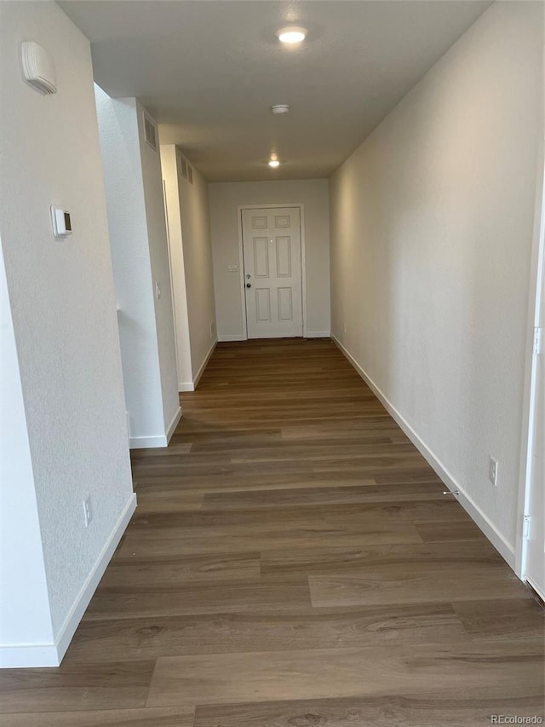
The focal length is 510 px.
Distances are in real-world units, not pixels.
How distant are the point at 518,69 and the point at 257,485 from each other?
2.41 m

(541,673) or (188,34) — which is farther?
(188,34)

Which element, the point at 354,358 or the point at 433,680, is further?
the point at 354,358

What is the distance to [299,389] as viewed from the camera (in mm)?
5102

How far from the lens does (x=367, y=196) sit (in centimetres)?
482

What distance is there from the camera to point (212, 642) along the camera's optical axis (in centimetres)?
185

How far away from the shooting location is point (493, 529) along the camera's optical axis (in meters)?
2.35

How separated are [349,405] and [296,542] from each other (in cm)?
222

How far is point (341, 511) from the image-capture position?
2.72 meters

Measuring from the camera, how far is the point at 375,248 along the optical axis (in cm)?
461

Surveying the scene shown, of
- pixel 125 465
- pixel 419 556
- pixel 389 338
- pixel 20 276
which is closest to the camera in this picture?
pixel 20 276

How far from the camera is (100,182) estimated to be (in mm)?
2465

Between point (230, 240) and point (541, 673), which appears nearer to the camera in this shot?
point (541, 673)

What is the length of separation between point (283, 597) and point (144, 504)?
1.14 meters

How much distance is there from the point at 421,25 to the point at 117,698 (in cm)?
295

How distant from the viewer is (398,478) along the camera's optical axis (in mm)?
3076

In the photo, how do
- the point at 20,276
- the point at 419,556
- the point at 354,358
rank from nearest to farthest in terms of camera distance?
1. the point at 20,276
2. the point at 419,556
3. the point at 354,358

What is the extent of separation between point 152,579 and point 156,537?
0.35m

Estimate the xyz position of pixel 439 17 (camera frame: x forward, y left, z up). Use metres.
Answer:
(2.27, -0.74, 1.53)

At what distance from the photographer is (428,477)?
308 cm

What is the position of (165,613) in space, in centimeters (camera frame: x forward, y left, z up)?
(200, 42, -97)

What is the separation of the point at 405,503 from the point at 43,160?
2340 mm

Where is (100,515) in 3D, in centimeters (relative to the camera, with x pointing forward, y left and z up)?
(229, 77, -68)
